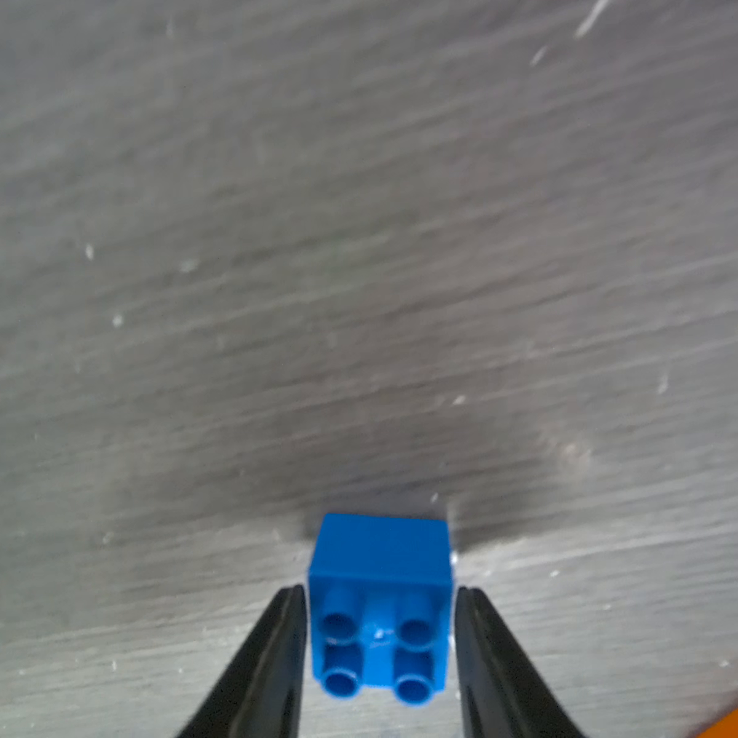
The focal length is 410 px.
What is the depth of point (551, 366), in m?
0.09
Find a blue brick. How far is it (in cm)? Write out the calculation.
Pixel: (379, 575)
Edge pixels: (310, 605), (449, 614)
Apparent span = √((449 - 310)² + (614 - 605)²) = 139 px
True span ≈ 3.0 cm
Distance = focal length × true span / apparent span = 410 × 3.0 / 139 = 8.8 cm
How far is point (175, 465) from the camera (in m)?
0.10
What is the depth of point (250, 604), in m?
0.12
